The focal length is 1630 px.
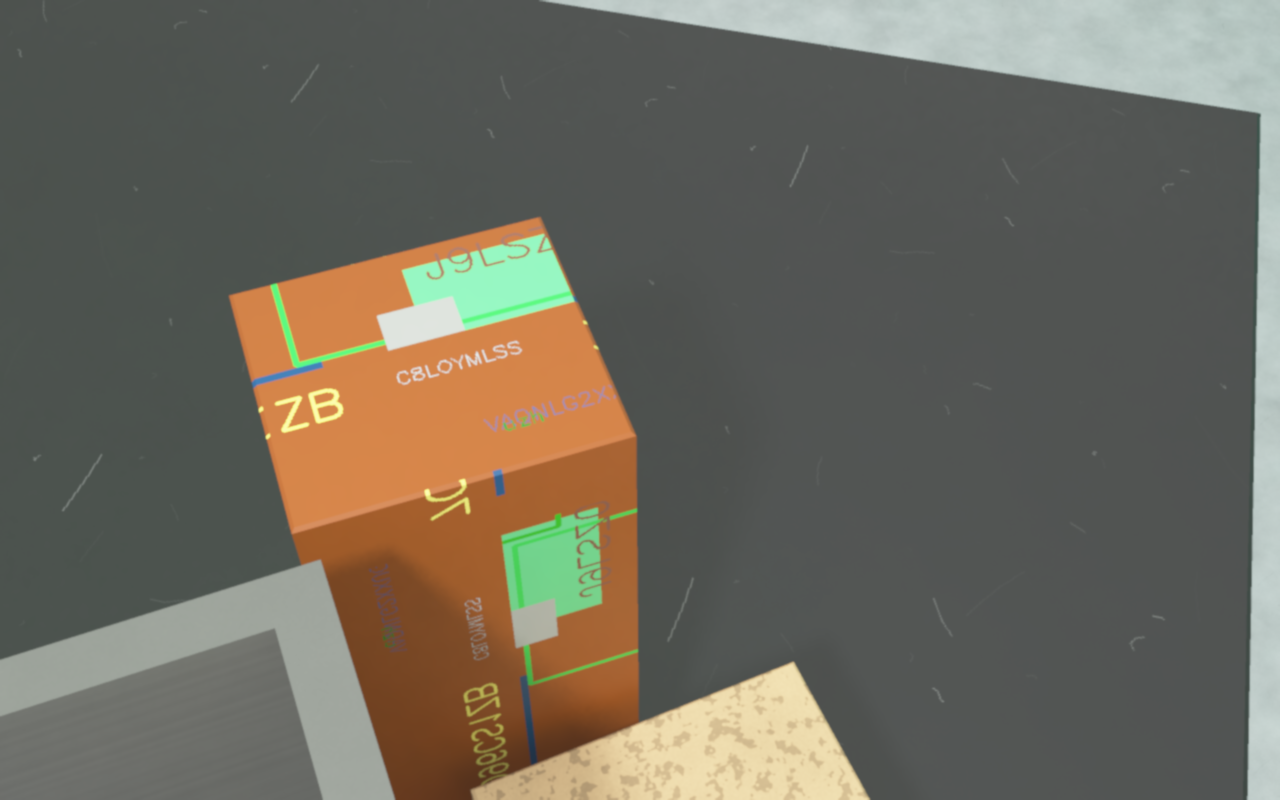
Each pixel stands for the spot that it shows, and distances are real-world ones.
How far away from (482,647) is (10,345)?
316 mm

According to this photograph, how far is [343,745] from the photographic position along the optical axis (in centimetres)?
26.9

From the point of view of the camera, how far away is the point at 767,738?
0.42 meters

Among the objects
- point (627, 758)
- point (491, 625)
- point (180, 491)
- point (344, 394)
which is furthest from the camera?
point (180, 491)

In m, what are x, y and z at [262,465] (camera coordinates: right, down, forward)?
(-0.134, 0.023, 0.577)

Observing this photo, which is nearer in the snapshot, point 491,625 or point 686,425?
point 491,625

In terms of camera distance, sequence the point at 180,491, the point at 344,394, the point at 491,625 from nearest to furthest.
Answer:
the point at 344,394 < the point at 491,625 < the point at 180,491

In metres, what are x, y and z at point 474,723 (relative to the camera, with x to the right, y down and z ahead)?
(-0.041, 0.081, 0.406)

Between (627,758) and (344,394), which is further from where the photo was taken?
(627,758)

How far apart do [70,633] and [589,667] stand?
21.9 centimetres

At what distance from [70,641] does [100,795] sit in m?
0.04

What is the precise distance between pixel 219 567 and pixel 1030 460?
0.933 feet

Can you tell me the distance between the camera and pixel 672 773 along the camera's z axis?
414 millimetres

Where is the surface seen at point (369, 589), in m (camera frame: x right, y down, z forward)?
(-0.057, 0.040, 0.345)

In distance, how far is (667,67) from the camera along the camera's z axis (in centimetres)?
70.7

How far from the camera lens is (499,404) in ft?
1.11

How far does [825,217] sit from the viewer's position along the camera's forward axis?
25.63 inches

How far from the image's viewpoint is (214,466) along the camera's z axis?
0.58 metres

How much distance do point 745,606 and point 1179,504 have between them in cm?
15.8

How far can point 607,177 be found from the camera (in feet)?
2.18

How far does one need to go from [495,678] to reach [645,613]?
0.15m

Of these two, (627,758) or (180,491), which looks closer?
(627,758)

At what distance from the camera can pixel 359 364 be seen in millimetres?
346
